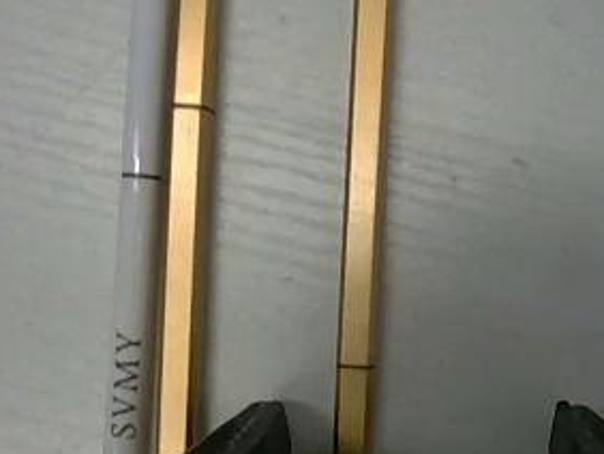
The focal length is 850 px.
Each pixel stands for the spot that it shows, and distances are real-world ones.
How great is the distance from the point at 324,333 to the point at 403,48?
0.05 meters

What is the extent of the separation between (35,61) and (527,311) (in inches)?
3.87

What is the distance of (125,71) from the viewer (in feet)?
0.52

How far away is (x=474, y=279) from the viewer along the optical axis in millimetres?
146

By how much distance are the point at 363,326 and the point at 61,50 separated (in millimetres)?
73

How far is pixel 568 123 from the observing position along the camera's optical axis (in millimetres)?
145

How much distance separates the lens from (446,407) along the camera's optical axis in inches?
5.72

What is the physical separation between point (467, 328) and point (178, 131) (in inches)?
2.39

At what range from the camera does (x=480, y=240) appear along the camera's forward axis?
0.15 meters

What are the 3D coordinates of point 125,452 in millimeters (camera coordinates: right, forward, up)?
(-31, 153, -41)

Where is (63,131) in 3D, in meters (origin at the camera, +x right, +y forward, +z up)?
(-0.042, 0.159, 0.017)

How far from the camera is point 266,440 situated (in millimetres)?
134

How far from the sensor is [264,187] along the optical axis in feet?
0.50

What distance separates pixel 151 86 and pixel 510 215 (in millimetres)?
67

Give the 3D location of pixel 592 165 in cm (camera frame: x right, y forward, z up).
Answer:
(5.1, 14.4, 1.1)

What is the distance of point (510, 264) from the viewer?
5.70 inches

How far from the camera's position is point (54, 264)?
0.519 ft

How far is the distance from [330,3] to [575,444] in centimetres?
8.6
